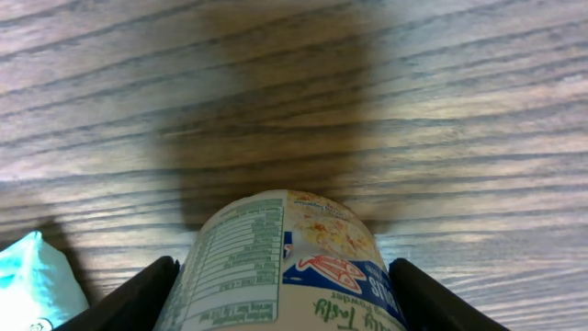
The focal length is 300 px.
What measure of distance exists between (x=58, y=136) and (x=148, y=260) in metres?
0.054

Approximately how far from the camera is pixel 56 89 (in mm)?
87

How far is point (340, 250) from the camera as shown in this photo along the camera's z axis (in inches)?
3.15

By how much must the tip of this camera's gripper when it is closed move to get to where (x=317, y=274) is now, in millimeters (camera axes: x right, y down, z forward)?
(6, -9, -25)

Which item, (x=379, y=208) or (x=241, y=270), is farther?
(x=379, y=208)

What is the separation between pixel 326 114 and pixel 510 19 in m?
0.054

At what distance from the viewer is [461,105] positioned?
0.087m

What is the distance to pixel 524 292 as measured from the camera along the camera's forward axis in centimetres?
11.9

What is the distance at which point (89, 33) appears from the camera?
8.1 cm

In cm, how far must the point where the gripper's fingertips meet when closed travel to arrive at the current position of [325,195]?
2.8

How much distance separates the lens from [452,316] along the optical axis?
0.061 m

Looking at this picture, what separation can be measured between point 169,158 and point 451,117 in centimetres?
8.9

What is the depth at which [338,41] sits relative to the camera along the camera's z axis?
80 mm

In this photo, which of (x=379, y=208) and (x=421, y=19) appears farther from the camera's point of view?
(x=379, y=208)

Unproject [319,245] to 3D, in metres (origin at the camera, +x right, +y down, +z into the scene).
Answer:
(0.007, 0.022, 0.079)

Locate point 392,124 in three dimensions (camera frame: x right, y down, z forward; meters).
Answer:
(0.031, -0.012, 0.090)

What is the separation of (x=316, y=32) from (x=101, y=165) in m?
0.080

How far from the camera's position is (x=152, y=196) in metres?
0.103

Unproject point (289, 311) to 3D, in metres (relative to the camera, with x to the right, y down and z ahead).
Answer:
(0.000, 0.030, 0.061)

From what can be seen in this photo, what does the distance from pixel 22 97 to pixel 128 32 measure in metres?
0.040

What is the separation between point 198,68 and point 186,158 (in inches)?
1.14

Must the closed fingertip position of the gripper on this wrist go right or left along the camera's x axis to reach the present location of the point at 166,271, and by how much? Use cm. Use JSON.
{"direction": "left", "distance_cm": 3.7}

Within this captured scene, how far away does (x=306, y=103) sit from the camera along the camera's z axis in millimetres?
88

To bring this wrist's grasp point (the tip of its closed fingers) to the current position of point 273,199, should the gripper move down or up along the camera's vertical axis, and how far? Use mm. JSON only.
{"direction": "up", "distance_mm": 24}
